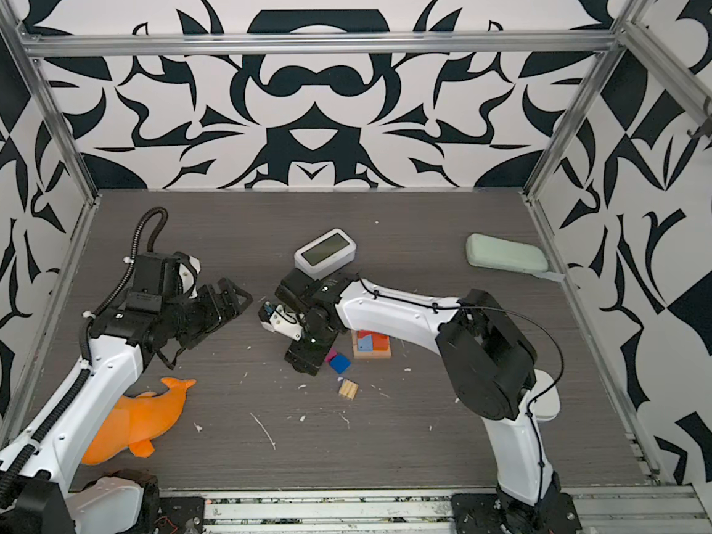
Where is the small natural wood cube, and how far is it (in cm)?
(347, 389), 88.3 cm
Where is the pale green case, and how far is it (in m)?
(494, 251), 1.083 m
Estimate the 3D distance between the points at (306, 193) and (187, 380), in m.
0.57
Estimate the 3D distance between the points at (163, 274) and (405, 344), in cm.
54.0
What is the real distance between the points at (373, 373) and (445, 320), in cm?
40.4
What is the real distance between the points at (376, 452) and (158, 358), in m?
0.43
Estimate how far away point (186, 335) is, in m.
0.71
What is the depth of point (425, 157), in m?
1.21
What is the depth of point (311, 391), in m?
0.89
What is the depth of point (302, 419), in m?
0.86
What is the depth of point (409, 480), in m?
0.80
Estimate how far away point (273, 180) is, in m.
1.26
